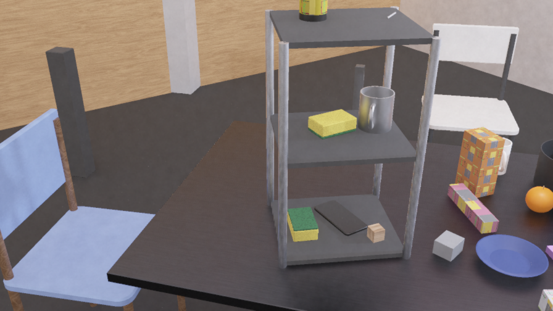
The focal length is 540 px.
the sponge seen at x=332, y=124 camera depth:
4.2 ft.
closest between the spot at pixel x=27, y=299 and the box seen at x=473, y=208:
The box seen at x=473, y=208.
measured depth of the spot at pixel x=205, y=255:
4.5 ft.
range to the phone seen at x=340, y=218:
4.8 ft.
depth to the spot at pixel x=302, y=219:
4.6 ft.
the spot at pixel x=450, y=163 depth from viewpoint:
5.9 ft.
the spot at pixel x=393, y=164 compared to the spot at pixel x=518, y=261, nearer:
The spot at pixel x=518, y=261.
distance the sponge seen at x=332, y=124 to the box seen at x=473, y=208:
1.6 ft.
